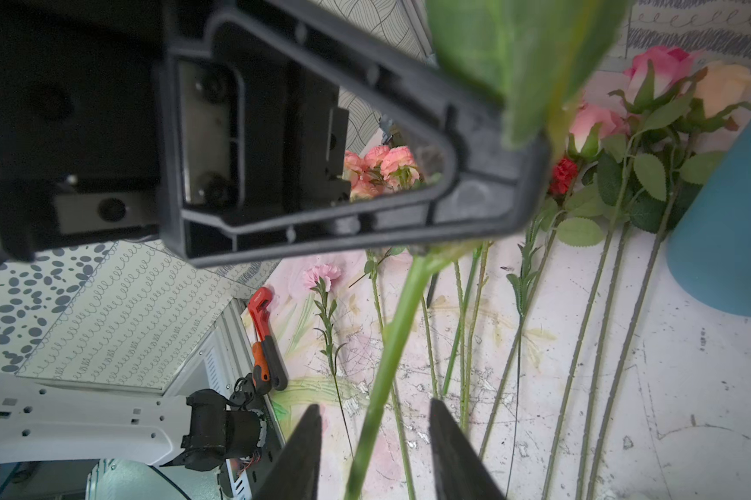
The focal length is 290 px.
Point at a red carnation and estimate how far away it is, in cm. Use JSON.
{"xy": [563, 175], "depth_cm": 32.9}
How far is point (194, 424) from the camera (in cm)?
40.2
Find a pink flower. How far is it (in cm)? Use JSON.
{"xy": [673, 61], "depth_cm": 27.3}
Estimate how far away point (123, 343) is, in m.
0.62
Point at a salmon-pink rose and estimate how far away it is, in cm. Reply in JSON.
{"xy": [373, 157], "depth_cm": 50.9}
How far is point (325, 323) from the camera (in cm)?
48.2
